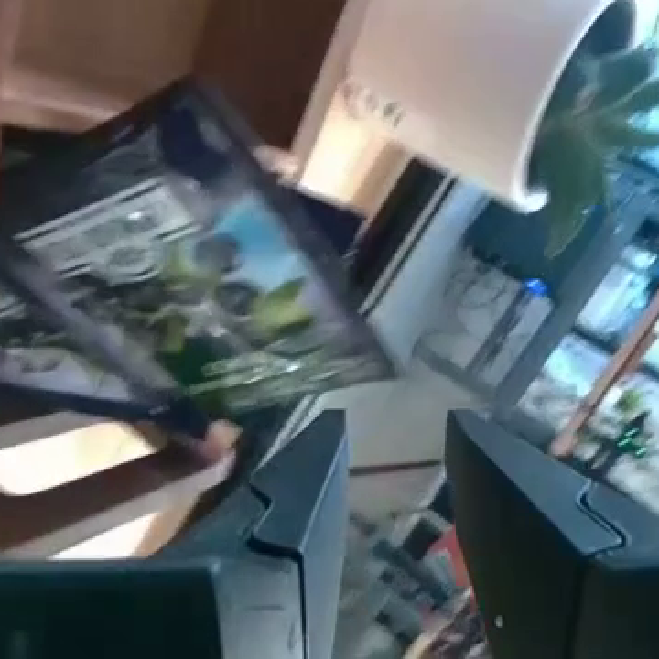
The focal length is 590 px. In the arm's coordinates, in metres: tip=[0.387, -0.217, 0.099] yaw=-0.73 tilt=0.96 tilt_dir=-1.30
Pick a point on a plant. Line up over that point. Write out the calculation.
Plant: at (604, 94)
Going straight down, the gripper lands at: (93, 223)
Offset right in the image: about 0.135 m
Offset up in the image: about 0.011 m
Image right, in the arm's axes = (cos(yaw), sin(yaw)) = (cos(-0.73), sin(-0.73)) = (0.745, -0.667)
Image up, in the arm's axes = (-sin(yaw), cos(yaw)) = (0.667, 0.745)
Move = offset right * image right + offset up * image up = 0.135 * (0.745, -0.667) + 0.011 * (0.667, 0.745) = (0.108, -0.082) m
Goal = tip + move = (0.387, -0.217) + (0.108, -0.082) = (0.495, -0.299) m
Length of the move = sqrt(0.108^2 + (-0.082)^2) = 0.136 m
Lined up before moving (within 0.02 m)? 0.136 >= 0.02, so no
